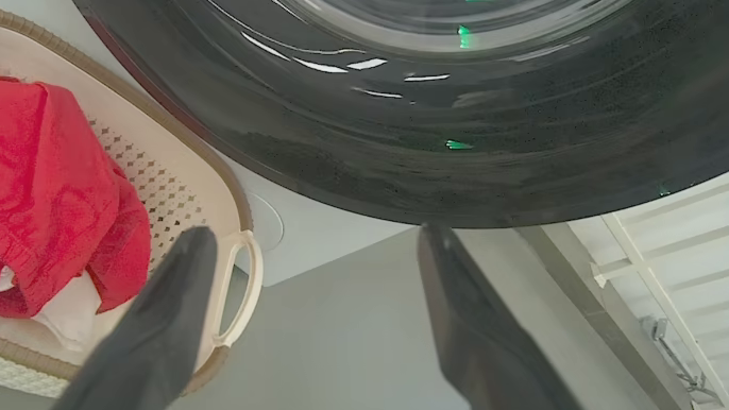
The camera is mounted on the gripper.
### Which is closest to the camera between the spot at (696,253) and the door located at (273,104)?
The door located at (273,104)

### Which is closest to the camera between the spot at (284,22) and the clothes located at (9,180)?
The clothes located at (9,180)

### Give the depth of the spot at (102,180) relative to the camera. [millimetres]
Approximately 353 millimetres

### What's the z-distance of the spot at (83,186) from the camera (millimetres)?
Approximately 332 millimetres

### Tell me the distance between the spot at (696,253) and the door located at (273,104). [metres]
Approximately 1.743 metres

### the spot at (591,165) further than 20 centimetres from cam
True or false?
True

